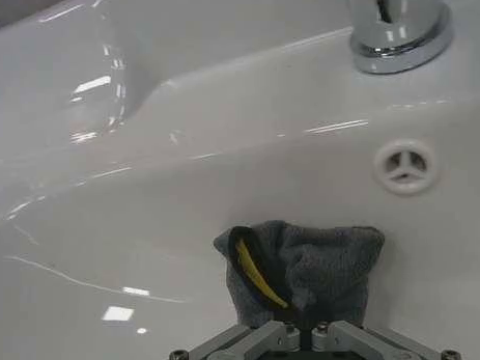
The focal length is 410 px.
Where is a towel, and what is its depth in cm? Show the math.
Position in the image: (302, 276)
Opposite edges: (227, 273), (367, 276)
Size in the image = sqrt((367 - 227)**2 + (276 - 273)**2) = 140 px
Real size ~ 7.5 cm
Depth = focal length * real size / size in the image = 410 * 7.5 / 140 = 22.0 cm
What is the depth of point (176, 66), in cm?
27.8
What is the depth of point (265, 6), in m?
0.24
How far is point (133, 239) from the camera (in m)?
0.25
